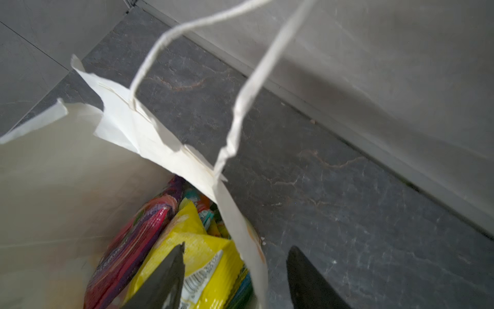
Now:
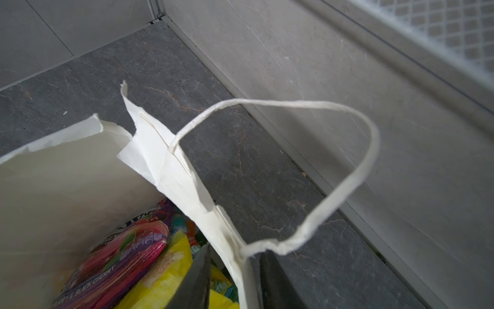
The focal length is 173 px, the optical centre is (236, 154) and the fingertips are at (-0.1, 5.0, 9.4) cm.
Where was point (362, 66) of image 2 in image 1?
out of view
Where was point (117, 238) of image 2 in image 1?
[132, 217]
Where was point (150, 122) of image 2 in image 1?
[108, 88]
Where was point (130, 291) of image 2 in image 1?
[147, 255]
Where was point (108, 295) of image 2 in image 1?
[128, 262]
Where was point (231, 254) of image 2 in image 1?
[210, 185]
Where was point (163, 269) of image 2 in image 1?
[169, 230]
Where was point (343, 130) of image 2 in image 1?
[343, 54]
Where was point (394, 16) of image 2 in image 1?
out of view
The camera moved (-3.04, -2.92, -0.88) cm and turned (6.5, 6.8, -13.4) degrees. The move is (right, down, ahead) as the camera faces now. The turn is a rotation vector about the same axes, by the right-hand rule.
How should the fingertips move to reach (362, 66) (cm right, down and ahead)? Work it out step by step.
Same point in image 1: out of view, so can't triangulate
Depth by eye ≈ 19.9 cm
Right of the camera ≈ 14.6 cm
Down from the camera ≈ -9.6 cm
From the fingertips = (right, down, depth) − fingertips = (14.6, -9.6, 19.9) − (-0.1, 5.0, 9.4) = (14.7, -14.6, 10.5) cm
Between the fingers? no
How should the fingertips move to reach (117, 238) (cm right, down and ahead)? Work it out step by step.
Same point in image 1: (132, 217)
Lens distortion: small
Without the rotation = (132, 217) rotated by (-6.5, -6.8, 13.4) degrees = (80, 215)
Shift in x = 80 − 117 = -37 px
Pixels from centre = 80 − 236 = -156 px
Depth = (focal length × move right − pixels from centre × move ahead) ÷ shift = (173 × (-3.04) − (-156) × (-0.88)) ÷ (-37) = (-525.92 − 137.28) ÷ (-37) = -663.2 ÷ (-37) = 17.9 cm
Right of the camera ≈ -12.2 cm
Down from the camera ≈ 8.2 cm
From the fingertips = (right, down, depth) − fingertips = (-12.2, 8.2, 17.9) − (-0.1, 5.0, 9.4) = (-12.1, 3.2, 8.5) cm
Between the fingers? no
